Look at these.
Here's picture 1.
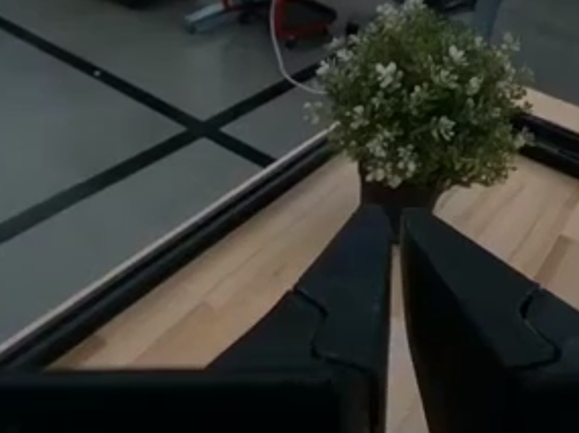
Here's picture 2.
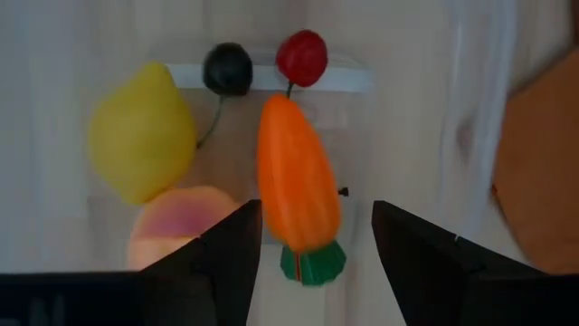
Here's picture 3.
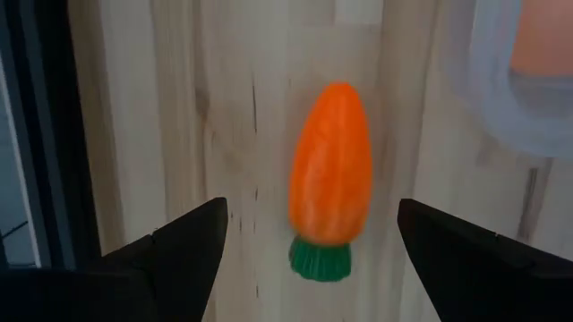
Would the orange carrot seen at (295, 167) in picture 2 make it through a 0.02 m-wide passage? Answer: No.
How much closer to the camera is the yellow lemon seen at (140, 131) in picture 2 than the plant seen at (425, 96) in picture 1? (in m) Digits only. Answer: 0.408
